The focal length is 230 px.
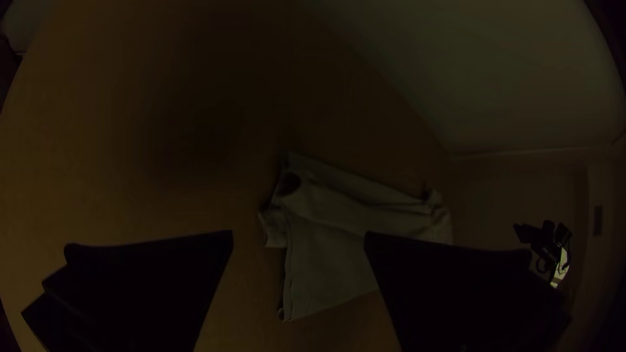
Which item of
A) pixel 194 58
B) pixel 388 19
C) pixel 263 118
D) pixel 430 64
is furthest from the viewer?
pixel 430 64

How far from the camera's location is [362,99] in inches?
13.24

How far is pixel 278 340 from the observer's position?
193 mm

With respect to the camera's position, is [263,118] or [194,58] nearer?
[194,58]

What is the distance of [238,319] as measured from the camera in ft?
0.549

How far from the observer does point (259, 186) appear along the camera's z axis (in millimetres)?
196

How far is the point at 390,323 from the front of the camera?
379mm

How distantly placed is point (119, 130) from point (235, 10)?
6.80 inches

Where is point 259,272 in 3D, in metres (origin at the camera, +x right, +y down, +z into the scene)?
(-0.035, 0.084, 0.188)

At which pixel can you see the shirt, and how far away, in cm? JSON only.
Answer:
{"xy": [332, 261], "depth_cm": 23.9}

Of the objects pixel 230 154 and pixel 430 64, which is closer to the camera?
pixel 230 154

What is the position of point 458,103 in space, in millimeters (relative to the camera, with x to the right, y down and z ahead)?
(468, -221, 512)

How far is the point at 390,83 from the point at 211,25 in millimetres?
403

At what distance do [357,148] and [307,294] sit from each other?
204 millimetres

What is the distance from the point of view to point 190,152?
15.6 centimetres

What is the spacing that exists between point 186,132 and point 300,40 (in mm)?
193

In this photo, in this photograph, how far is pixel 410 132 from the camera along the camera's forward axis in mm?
487

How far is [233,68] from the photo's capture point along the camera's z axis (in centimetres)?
18.4
